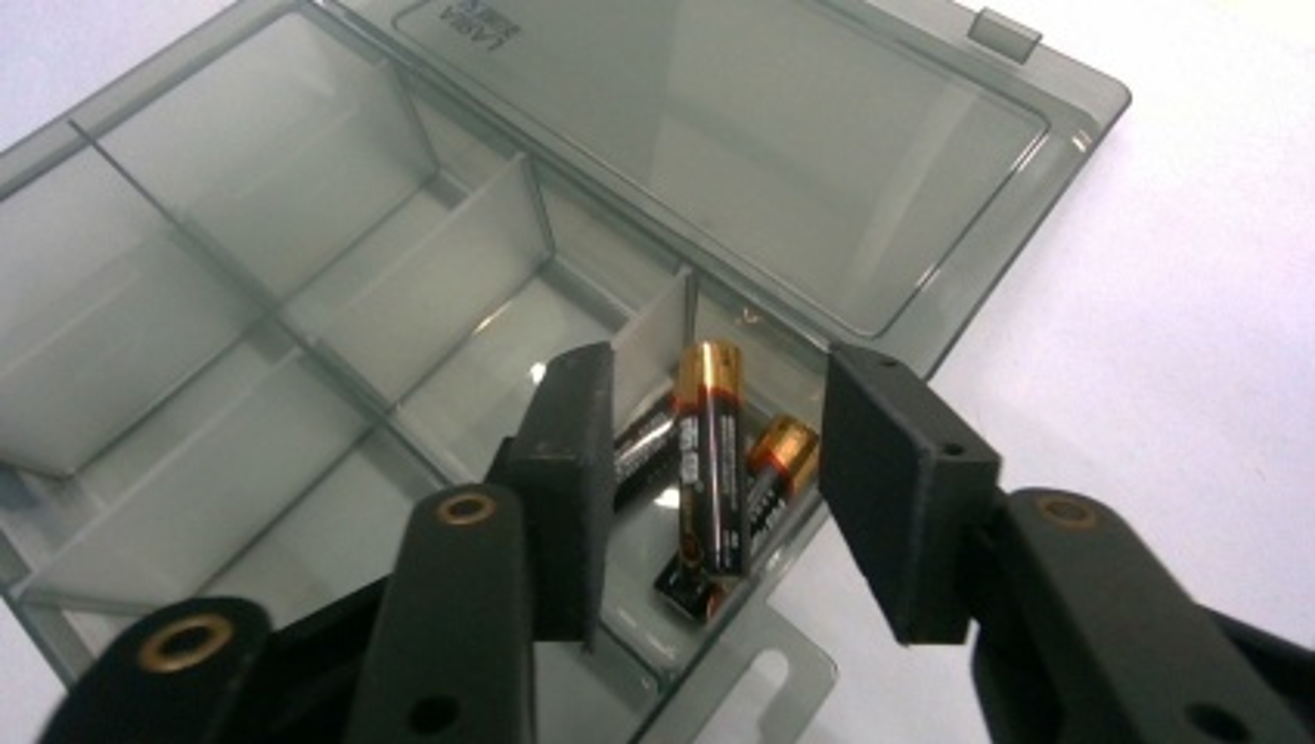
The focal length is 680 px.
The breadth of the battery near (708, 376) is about 0.5 in.
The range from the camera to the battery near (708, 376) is 5.6 in.
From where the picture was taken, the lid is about 7.9 in away.
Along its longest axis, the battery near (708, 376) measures 1.9 in.
